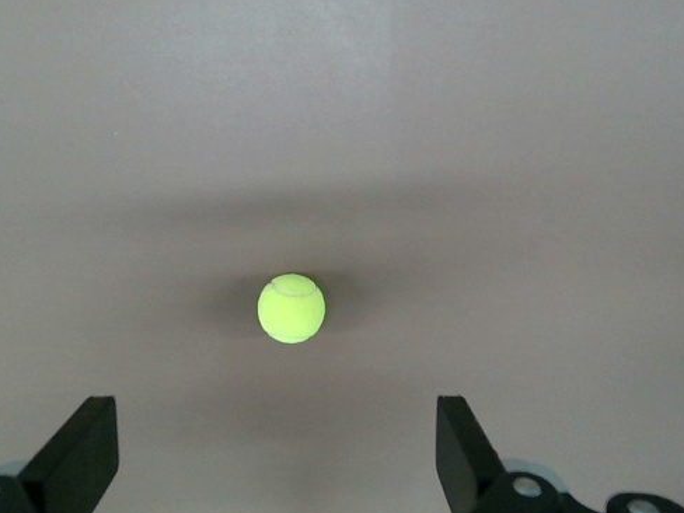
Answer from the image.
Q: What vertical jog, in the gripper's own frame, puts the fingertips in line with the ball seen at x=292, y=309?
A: The gripper should go 6.0 centimeters down.
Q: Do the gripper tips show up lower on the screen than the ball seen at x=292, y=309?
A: Yes.
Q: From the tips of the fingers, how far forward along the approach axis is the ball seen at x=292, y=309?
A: 31.2 centimeters or so.
